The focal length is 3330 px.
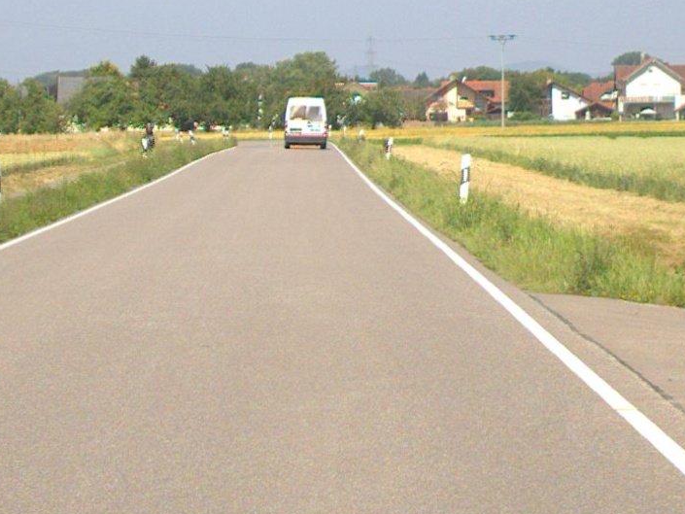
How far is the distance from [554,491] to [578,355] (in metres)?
7.19

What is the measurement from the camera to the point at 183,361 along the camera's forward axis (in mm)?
19897

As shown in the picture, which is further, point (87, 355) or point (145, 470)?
point (87, 355)

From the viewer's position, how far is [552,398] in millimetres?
17581

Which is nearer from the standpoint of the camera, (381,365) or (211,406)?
(211,406)

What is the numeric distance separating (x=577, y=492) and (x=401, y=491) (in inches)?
28.7

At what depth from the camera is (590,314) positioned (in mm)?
25060

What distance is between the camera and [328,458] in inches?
569

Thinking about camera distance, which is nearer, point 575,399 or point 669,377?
point 575,399

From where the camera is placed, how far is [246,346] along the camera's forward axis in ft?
69.2

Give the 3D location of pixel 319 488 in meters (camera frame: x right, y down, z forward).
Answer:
(-0.09, 0.92, 13.36)

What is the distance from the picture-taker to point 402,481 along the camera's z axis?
13.7m

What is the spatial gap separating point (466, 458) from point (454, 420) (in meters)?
1.78

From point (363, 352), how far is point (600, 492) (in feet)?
24.5

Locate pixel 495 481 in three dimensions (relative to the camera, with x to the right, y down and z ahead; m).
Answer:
(0.63, 0.91, 13.71)

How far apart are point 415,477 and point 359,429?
1.87 m

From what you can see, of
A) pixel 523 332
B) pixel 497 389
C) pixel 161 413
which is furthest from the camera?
pixel 523 332

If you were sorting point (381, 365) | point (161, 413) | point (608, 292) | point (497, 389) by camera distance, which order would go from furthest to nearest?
1. point (608, 292)
2. point (381, 365)
3. point (497, 389)
4. point (161, 413)

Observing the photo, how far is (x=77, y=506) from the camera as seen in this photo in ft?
41.8

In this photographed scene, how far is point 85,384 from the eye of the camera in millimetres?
18958

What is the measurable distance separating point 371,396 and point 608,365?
2.73 metres

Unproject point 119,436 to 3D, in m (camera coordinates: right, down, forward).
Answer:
(-1.04, 0.83, 15.53)

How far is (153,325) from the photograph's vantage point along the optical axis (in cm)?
2345
